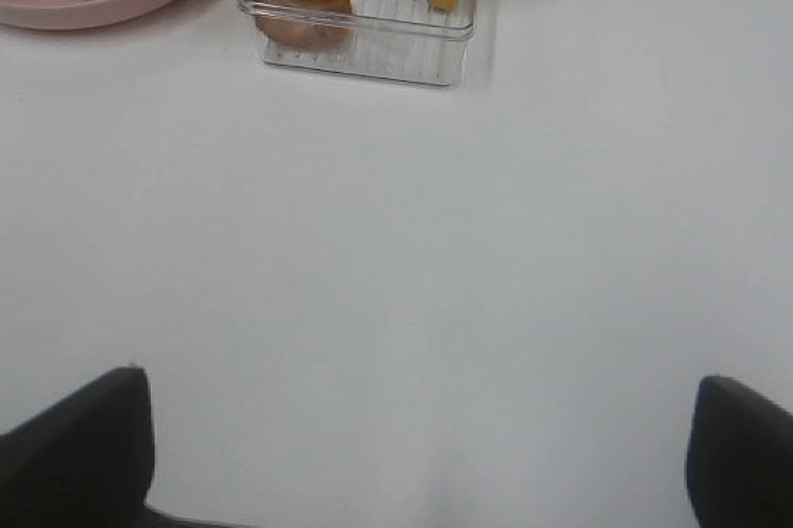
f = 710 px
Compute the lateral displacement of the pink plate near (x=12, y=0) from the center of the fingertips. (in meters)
From here, 0.241 m to the left.

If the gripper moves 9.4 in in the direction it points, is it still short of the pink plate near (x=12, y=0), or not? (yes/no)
Yes.

